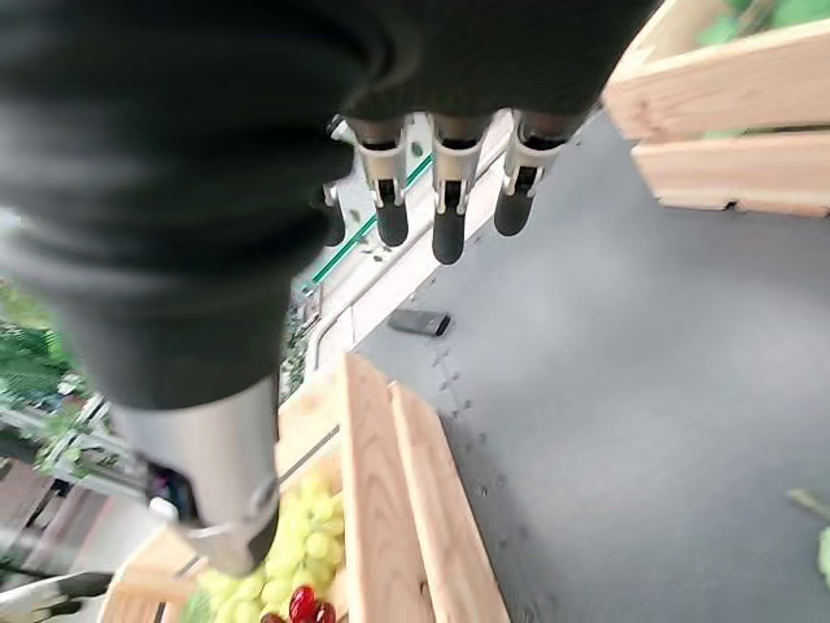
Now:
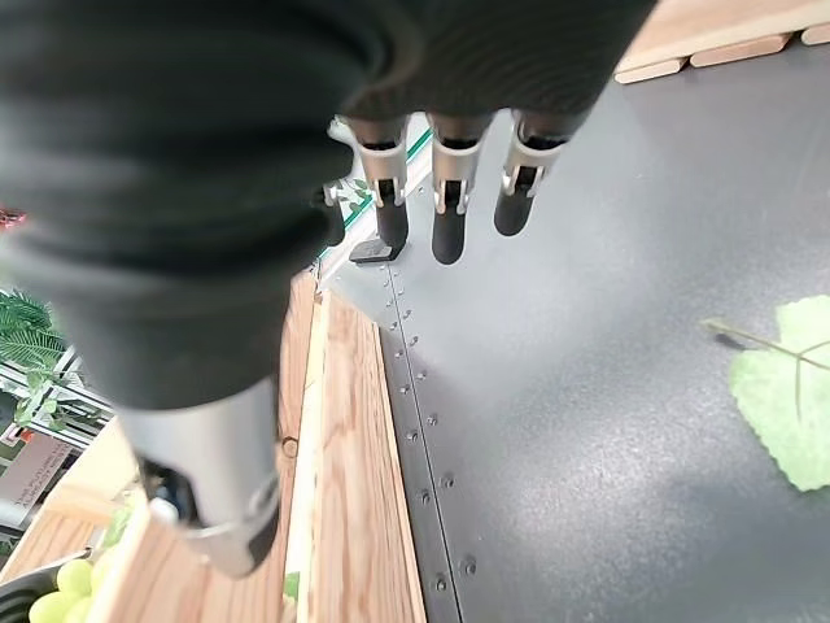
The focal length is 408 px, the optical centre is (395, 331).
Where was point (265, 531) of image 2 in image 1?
on the gripper
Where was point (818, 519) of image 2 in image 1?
out of view
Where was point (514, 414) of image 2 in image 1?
[611, 545]
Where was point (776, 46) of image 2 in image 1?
[819, 213]
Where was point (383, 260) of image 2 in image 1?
[429, 334]
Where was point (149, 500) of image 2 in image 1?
on the gripper
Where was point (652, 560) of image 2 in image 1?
out of view
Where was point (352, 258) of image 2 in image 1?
[393, 326]
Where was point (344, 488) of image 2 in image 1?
out of view
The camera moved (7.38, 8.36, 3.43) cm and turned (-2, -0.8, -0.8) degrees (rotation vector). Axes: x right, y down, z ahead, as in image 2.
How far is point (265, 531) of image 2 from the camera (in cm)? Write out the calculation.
Match in image 1: it moves with the camera, so can't triangulate
Depth ≈ 7.7 cm
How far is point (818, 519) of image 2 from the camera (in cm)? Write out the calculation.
Match in image 1: out of view, so can't triangulate
Depth ≈ 12.1 cm
